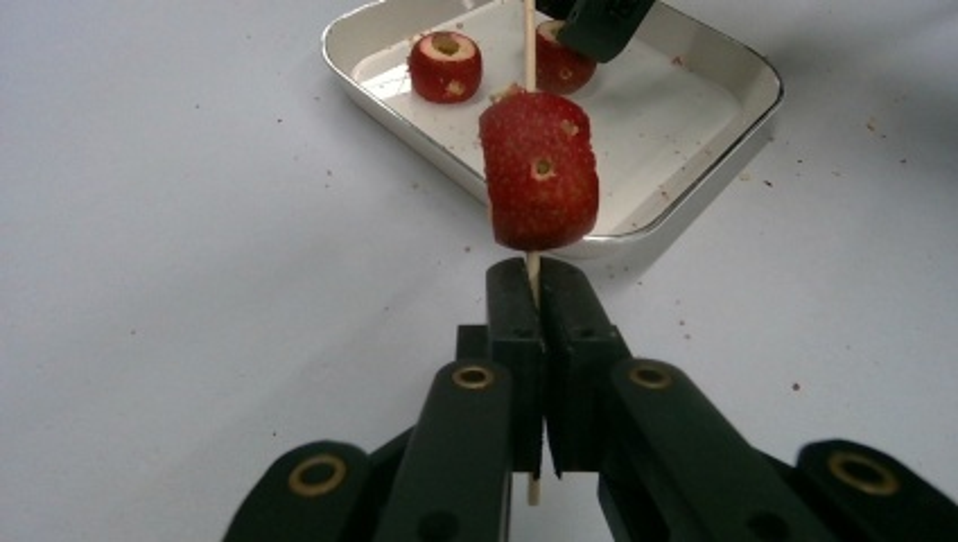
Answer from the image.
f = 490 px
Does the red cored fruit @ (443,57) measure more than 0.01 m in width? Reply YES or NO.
YES

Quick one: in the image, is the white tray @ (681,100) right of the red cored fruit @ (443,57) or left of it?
right

